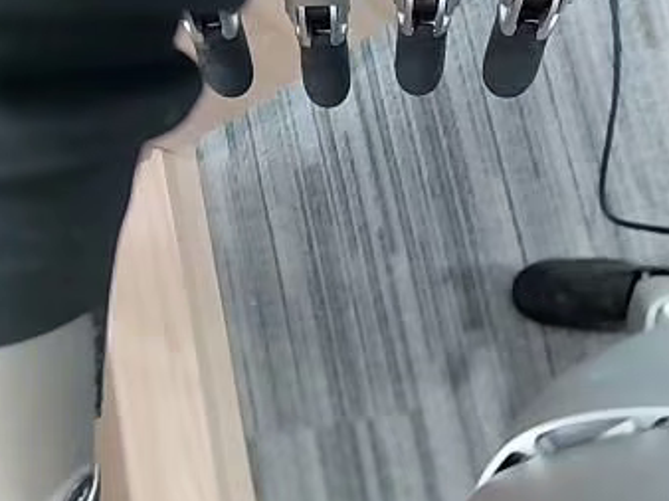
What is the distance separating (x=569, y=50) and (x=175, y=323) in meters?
0.49

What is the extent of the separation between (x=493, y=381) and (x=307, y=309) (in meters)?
0.21

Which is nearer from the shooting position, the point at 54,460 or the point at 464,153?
the point at 54,460

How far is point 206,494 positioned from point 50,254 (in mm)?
648

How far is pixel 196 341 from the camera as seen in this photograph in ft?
2.21

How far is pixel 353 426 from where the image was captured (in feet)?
2.21

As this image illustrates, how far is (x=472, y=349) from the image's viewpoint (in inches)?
25.27

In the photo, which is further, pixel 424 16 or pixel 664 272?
pixel 664 272

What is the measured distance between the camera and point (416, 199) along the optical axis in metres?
0.67

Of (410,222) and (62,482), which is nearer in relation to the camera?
(62,482)

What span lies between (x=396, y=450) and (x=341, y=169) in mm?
305

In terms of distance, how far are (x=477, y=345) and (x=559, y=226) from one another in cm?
14.1

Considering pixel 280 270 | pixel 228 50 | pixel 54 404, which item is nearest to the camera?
pixel 54 404

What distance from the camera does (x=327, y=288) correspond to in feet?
2.28

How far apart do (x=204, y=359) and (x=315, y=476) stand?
17.3cm

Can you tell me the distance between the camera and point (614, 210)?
60.9 cm

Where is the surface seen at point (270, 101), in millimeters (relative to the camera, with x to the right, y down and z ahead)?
(-76, -177, 731)

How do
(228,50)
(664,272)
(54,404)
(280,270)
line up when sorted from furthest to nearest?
(280,270) → (664,272) → (228,50) → (54,404)

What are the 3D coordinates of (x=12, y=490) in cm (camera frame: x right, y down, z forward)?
(-3.9, 2.9, 7.5)

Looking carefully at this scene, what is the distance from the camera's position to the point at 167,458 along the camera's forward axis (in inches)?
26.10

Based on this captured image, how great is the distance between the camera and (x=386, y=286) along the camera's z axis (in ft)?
2.21

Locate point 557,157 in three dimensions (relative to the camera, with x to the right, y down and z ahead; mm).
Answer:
(218, -92, 627)

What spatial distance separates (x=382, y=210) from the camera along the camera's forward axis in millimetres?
680
